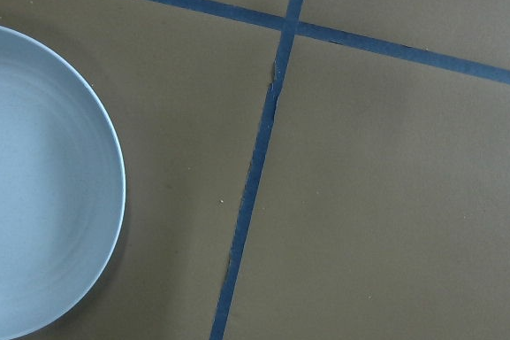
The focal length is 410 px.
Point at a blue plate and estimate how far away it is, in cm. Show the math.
Position in the image: (26, 186)
Edges: (40, 43), (40, 328)
Size in the image = 328 - 43 = 285 px
True size ≈ 20.3 cm
Depth = focal length · true size / size in the image = 410 · 20.3 / 285 = 29.2 cm
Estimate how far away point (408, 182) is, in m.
0.31
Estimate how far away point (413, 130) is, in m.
0.31
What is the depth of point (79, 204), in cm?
30.7
